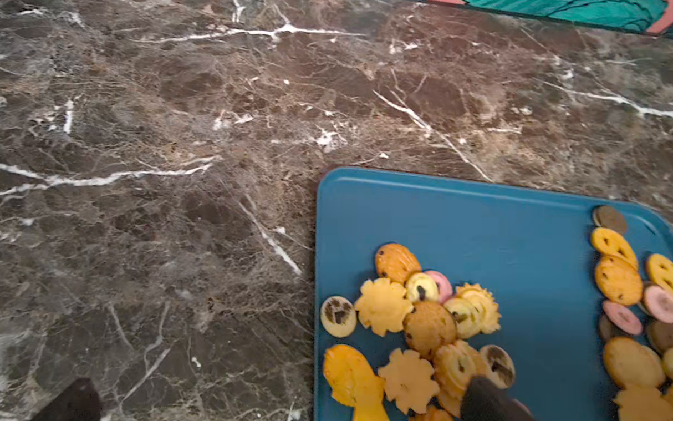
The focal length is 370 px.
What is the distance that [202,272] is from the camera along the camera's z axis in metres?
0.307

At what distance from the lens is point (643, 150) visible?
0.518m

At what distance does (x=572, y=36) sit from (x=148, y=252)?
637 mm

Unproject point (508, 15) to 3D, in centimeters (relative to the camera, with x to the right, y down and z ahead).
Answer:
(25.2, -27.6, 59.1)

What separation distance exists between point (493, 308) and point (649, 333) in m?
0.147

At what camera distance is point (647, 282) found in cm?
41.8

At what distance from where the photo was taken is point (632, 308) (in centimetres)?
40.1

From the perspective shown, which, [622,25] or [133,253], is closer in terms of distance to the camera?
[133,253]

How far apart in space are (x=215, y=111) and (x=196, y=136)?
0.037m

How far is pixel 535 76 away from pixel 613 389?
1.141 feet

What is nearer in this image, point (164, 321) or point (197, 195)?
point (164, 321)

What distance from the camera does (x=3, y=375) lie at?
23.8 centimetres

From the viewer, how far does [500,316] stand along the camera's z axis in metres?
0.356

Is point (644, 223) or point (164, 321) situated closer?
point (164, 321)

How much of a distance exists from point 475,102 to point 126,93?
1.327 feet

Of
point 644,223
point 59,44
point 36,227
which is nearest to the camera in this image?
point 36,227

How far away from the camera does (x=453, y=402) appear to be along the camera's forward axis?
1.020 feet

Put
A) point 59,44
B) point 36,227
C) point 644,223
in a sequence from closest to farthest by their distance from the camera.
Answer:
point 36,227, point 59,44, point 644,223

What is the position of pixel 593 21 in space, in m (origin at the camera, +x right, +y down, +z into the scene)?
(0.404, -0.286, 0.656)

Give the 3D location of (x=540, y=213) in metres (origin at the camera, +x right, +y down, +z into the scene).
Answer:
(0.206, 0.000, 0.427)

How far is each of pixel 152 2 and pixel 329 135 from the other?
0.271 metres

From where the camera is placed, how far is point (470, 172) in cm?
43.2

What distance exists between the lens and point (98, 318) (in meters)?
0.270
